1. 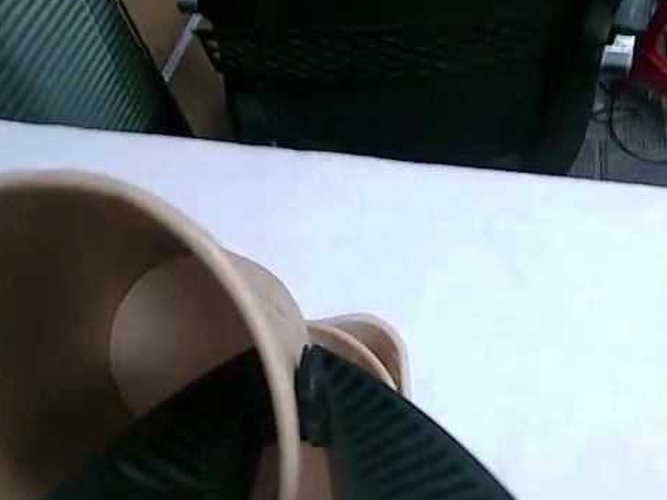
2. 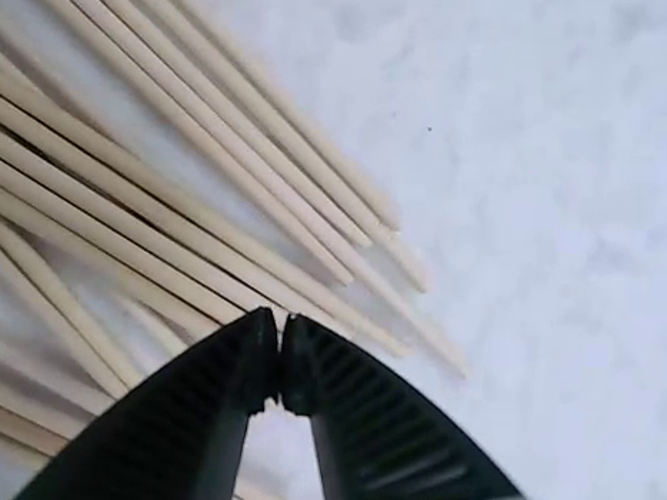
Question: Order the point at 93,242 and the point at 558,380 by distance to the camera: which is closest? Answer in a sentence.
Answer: Between the point at 93,242 and the point at 558,380, the lens is nearest to the point at 93,242.

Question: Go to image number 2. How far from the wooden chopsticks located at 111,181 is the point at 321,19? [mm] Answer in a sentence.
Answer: From the point at 321,19 to the wooden chopsticks located at 111,181 it is 82 mm.

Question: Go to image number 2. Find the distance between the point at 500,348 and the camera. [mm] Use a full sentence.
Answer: The distance from the camera to the point at 500,348 comes out to 202 mm.

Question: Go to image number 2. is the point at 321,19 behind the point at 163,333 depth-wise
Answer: Yes

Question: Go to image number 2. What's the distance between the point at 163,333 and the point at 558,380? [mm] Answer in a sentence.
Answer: Between the point at 163,333 and the point at 558,380, the distance is 123 mm.

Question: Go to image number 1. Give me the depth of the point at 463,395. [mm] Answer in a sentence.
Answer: The point at 463,395 appears at a camera distance of 355 mm.

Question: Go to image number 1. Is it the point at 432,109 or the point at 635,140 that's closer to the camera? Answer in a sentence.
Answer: Between the point at 432,109 and the point at 635,140, the one that comes first in depth is the point at 432,109.

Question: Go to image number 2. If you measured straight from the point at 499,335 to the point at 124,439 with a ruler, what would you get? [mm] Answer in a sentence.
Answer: The Euclidean distance from the point at 499,335 to the point at 124,439 measures 135 mm.

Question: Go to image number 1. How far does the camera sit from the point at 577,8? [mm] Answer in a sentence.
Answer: As far as I can tell, the point at 577,8 is 598 mm from the camera.

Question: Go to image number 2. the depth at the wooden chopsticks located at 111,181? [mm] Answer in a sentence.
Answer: The wooden chopsticks located at 111,181 are at a depth of 174 mm.

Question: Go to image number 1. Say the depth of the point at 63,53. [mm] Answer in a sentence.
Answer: Measured from the camera, the point at 63,53 is 1036 mm away.

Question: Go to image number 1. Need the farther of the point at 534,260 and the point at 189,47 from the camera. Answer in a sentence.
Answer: Of the two, the point at 534,260 and the point at 189,47, the farther is the point at 189,47.

